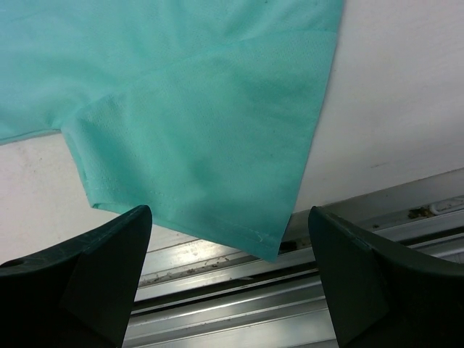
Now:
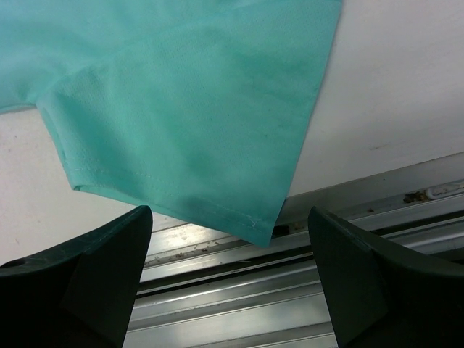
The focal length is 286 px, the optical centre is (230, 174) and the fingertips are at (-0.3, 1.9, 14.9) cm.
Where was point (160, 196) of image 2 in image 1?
[172, 213]
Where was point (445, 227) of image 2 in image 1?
[450, 242]
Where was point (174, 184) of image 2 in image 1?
[185, 202]
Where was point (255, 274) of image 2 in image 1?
[265, 289]
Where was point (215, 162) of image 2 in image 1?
[223, 180]
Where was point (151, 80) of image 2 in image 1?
[164, 106]
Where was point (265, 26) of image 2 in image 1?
[268, 56]
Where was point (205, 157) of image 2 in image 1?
[214, 176]
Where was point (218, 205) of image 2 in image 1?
[226, 221]
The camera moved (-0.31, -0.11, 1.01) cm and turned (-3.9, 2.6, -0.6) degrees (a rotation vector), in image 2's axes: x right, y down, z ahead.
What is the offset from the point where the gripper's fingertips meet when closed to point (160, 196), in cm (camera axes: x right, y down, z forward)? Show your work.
Same point in image 1: (172, 213)
Lens distortion: small
Without the rotation = (172, 213) rotated by (3.9, -2.6, 0.6) degrees = (158, 193)
Shift in y = 193 − 196 = -3 px, too small to triangulate
Depth by eye ≈ 18.1 cm
Right of the camera = (x − centre x) × depth / focal length = (160 − 230) × 18.1 / 286 = -4.4 cm
Down from the camera = (y − centre y) × depth / focal length = (196 − 174) × 18.1 / 286 = 1.4 cm
From the fingertips = (right, down, depth) − fingertips = (-4.4, 1.4, 18.1) − (-0.3, 1.9, 14.9) = (-4.1, -0.5, 3.2) cm
Would the fingertips close on that exact spot? no
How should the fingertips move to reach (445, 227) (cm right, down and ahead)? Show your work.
Same point in image 1: (450, 242)
Lens distortion: small
Without the rotation = (450, 242) rotated by (3.9, -2.6, 0.6) degrees = (427, 222)
Shift in x = 427 − 445 = -18 px
Pixels from centre = 427 − 230 = 197 px
Depth = (focal length × move right − pixels from centre × move ahead) / shift = (286 × (-0.31) − 197 × 1.01) / (-18) = (-88.66 − 198.97) / (-18) = -287.63 / (-18) = 16.0 cm
Right of the camera ≈ 12.2 cm
Down from the camera ≈ 3.0 cm
From the fingertips = (right, down, depth) − fingertips = (12.2, 3.0, 16.0) − (-0.3, 1.9, 14.9) = (12.5, 1.1, 1.1) cm
Would the fingertips close on that exact spot? no
